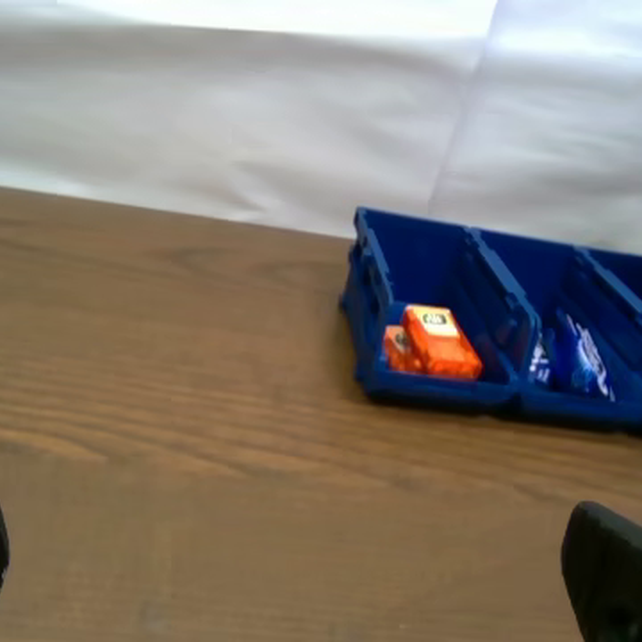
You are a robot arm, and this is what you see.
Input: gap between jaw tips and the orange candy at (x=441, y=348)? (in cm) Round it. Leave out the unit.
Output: 31
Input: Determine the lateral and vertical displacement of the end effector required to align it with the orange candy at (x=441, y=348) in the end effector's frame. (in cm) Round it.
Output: right: 9 and down: 11
